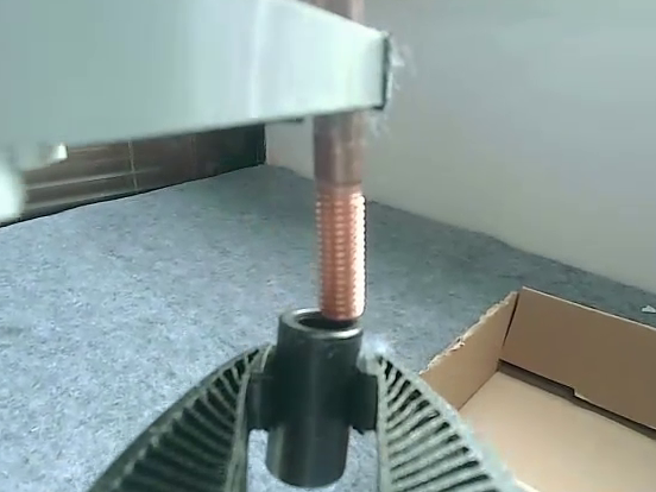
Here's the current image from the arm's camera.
### How much more distant than the surface at [281, 69] is the surface at [440, 379]? A rough figure will do.
around 20 centimeters

### Would you say the surface at [654, 325] is behind the surface at [321, 455], depth-wise, from the camera's view?
yes

### So how far away from us is the surface at [208, 278] in this picture? A rough figure will do.
around 47 centimeters

